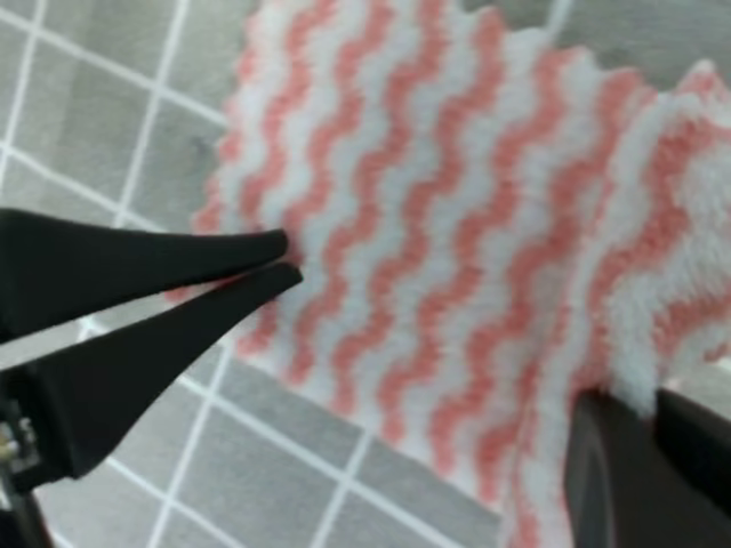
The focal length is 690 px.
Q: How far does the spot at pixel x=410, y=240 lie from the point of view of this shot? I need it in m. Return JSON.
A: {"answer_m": 0.161}
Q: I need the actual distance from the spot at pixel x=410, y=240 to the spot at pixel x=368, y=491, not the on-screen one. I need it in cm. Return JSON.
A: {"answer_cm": 8.2}
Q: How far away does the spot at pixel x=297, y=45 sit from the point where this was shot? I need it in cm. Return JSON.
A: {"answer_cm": 17.8}
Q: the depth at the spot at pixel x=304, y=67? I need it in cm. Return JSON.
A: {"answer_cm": 17.8}
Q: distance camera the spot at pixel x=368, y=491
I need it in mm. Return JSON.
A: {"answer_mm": 202}
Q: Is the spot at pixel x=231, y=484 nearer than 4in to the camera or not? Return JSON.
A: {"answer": false}
